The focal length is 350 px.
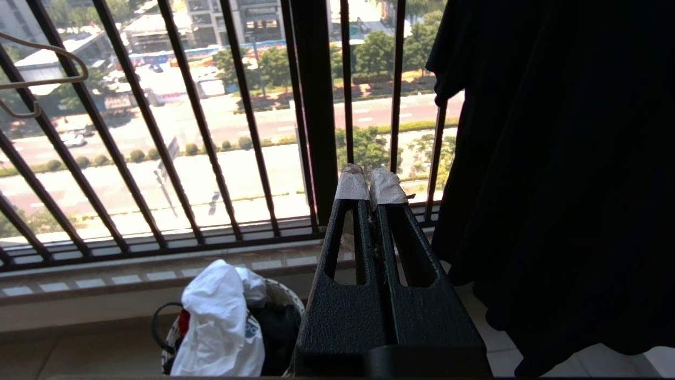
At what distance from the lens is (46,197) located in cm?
99.3

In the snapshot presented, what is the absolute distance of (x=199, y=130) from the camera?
909 mm

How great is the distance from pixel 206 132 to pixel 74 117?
32.1 centimetres

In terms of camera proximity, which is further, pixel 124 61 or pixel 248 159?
pixel 248 159

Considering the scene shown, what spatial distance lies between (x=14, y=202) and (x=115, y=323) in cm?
52.2

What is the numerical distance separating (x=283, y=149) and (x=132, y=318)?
86.5 centimetres

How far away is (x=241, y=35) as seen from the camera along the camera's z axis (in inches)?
30.94

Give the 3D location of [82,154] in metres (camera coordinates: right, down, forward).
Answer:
(-0.688, -0.097, 0.940)

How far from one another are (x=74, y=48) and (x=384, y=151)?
785mm

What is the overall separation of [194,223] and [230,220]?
0.113m

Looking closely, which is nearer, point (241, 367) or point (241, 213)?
point (241, 367)

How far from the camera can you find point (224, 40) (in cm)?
78.9

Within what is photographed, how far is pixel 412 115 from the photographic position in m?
0.959

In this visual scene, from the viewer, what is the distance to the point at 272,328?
86.3cm

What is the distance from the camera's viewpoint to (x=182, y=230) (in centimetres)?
116.6

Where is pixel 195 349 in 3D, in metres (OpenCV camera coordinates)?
(-0.333, 0.374, 0.812)

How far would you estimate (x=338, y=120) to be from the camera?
960mm

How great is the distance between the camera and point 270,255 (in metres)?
1.138

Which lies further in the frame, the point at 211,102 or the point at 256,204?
the point at 256,204

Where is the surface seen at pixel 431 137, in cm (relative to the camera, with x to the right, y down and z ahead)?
(27.1, -15.1, 101.7)

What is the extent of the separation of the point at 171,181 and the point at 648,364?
1.476 metres
